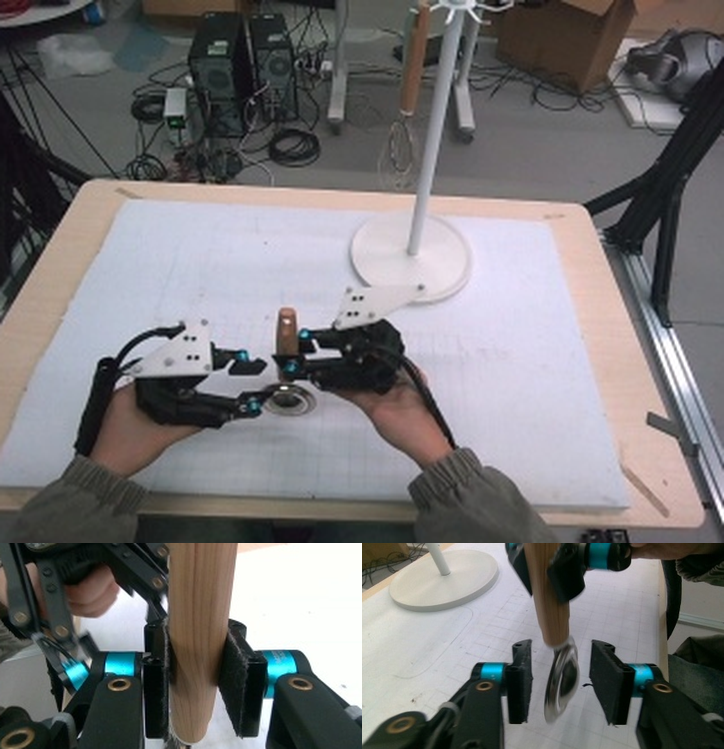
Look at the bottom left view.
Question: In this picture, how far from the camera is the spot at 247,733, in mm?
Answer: 87 millimeters.

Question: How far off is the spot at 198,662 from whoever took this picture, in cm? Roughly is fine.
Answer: 9 centimeters.

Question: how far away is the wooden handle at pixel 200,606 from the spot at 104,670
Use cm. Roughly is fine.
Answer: 3 centimeters.

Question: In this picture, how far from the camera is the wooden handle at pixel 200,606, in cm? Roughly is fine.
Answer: 8 centimeters.

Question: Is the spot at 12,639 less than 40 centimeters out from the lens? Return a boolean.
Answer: True

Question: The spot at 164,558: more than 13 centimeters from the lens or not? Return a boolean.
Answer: True

